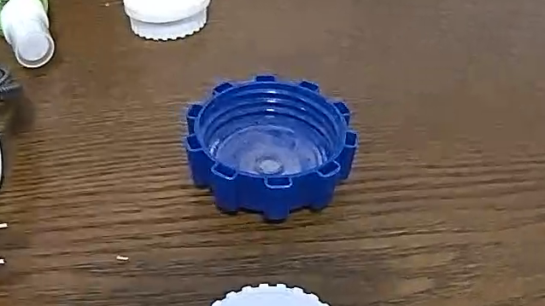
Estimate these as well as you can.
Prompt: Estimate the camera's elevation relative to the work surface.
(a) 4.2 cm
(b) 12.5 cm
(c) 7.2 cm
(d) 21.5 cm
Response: b

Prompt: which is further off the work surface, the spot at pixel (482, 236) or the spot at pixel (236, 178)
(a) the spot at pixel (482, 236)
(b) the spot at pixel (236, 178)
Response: b

